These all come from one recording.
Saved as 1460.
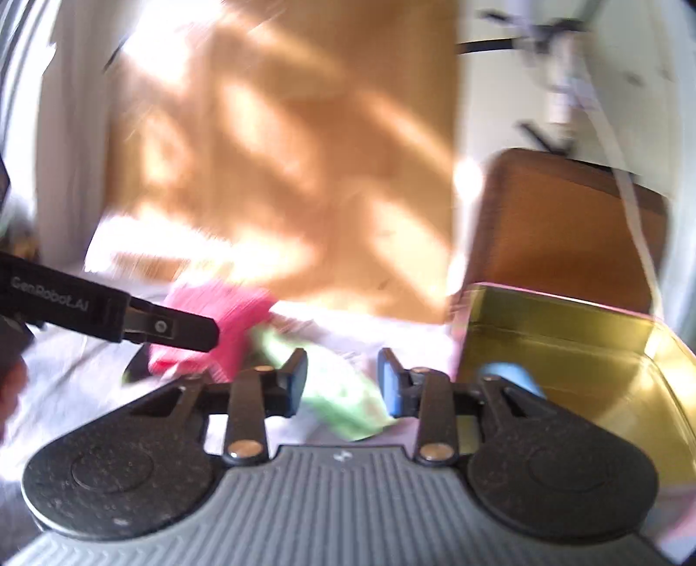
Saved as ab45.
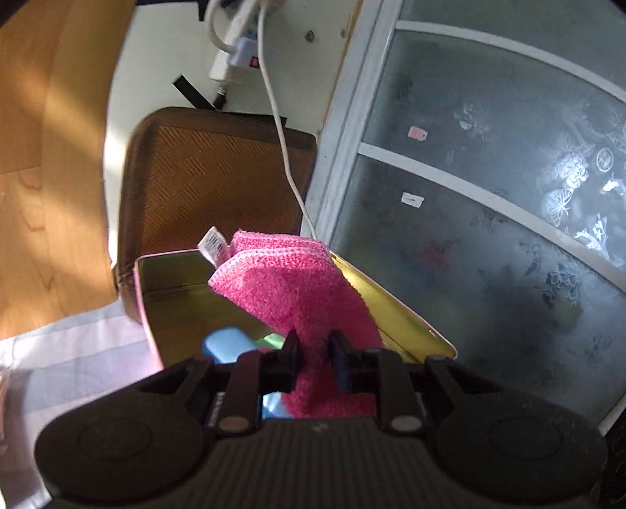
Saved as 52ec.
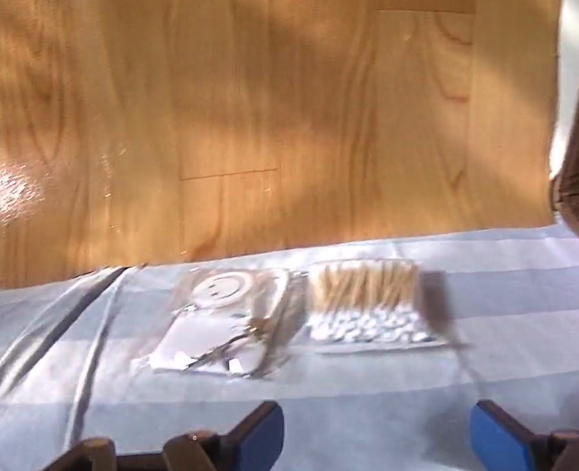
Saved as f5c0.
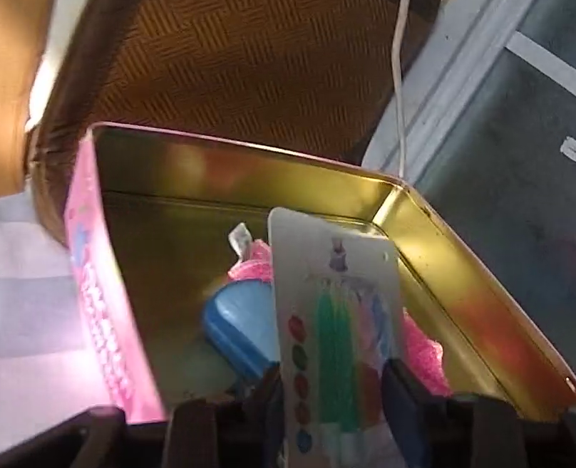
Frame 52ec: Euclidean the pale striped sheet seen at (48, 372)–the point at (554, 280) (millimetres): 357
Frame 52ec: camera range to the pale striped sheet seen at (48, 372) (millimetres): 269
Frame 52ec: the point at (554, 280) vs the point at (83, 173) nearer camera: point at (554, 280)
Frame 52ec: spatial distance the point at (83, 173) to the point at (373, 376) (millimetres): 323
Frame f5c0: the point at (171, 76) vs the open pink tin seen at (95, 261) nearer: open pink tin seen at (95, 261)
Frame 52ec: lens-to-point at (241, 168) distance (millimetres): 431
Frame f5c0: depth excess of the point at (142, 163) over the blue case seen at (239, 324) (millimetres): 83
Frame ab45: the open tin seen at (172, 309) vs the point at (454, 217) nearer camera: open tin seen at (172, 309)
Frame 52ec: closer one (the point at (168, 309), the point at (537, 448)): point at (537, 448)
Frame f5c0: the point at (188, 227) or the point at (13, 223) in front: point at (13, 223)
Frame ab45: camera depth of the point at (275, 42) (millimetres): 362
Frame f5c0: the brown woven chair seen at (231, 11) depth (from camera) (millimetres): 388
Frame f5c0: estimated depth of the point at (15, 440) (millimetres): 212
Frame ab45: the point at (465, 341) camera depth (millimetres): 467
